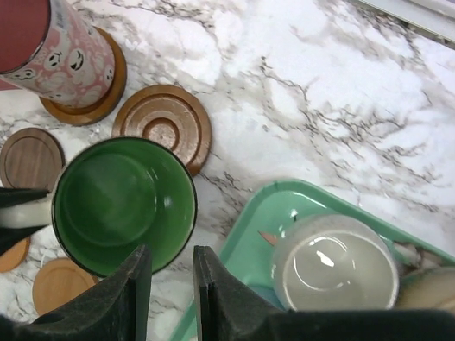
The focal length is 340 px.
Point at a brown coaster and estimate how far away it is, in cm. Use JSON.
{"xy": [162, 114], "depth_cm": 35.6}
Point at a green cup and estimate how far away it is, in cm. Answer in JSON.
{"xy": [123, 196], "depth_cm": 27.6}
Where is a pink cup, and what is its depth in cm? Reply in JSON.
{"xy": [35, 47], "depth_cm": 25.8}
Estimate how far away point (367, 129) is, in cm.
31.8
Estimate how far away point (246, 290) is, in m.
0.093
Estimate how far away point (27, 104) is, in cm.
40.5
